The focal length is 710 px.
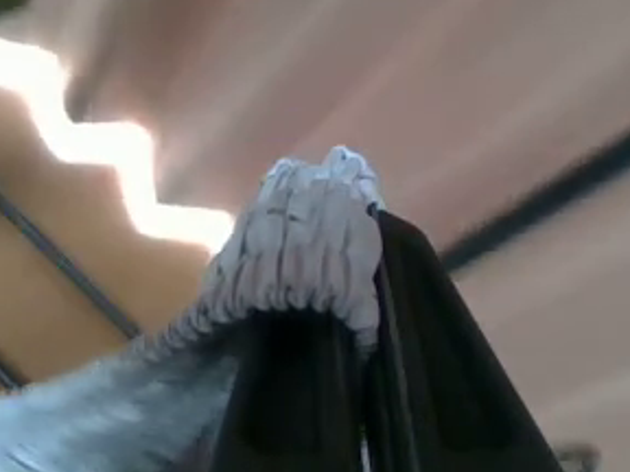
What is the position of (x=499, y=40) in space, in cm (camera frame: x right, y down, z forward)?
(17.1, -18.1, 66.7)

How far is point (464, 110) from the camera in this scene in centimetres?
72.9

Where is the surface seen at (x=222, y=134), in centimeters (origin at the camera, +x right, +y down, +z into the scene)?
(-11.4, -12.4, 87.5)

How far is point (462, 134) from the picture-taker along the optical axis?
2.459 feet

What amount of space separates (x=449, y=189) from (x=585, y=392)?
0.37 metres

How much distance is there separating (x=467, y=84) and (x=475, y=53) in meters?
0.04

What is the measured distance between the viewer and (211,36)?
791mm

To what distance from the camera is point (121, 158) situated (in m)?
0.92

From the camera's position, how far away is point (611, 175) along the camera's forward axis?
0.69 meters

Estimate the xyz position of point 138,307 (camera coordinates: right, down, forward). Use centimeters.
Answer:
(-21.5, 8.7, 85.8)

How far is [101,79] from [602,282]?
65.4 cm

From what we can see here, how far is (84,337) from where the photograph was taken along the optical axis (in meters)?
0.81

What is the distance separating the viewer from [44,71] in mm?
894

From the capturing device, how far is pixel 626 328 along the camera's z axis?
2.837ft

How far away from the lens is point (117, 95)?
0.90 metres

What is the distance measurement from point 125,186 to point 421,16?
0.44 metres

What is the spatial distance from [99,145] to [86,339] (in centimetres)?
25.9

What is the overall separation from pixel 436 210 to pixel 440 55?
20.1 centimetres
